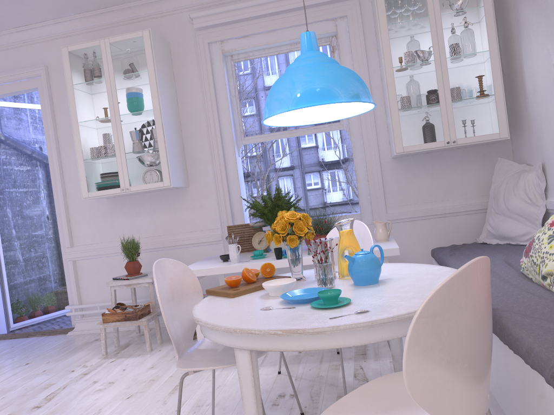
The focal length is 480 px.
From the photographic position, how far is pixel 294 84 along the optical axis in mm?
2154

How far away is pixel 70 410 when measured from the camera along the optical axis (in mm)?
2704

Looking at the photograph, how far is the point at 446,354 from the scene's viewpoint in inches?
40.3

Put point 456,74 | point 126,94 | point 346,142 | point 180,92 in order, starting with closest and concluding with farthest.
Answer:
1. point 456,74
2. point 126,94
3. point 180,92
4. point 346,142

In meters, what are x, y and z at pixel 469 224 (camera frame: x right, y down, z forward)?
(1.58, 0.14, 3.93)

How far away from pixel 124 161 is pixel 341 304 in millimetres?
2879

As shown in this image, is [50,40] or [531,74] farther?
[50,40]

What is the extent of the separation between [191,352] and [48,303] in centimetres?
399

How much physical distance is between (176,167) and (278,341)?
2.82 m

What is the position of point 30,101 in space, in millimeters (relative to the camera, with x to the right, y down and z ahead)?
(-3082, -1323, 6001)

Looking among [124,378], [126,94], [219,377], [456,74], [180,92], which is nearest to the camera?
[219,377]

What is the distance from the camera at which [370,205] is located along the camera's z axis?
4.09 metres

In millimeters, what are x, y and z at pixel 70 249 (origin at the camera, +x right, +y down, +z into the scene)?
(-1969, 399, 4565)

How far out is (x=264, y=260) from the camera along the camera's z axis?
3270 mm

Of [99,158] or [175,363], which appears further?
[99,158]

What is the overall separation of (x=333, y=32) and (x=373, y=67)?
18.3 inches

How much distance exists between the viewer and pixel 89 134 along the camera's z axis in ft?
13.3

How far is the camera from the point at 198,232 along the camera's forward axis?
4.33 m

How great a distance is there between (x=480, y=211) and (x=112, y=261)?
3291 millimetres

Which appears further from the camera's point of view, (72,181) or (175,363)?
(72,181)

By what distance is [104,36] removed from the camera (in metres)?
4.41

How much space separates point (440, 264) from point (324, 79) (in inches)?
73.5

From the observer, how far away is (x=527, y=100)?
3388mm
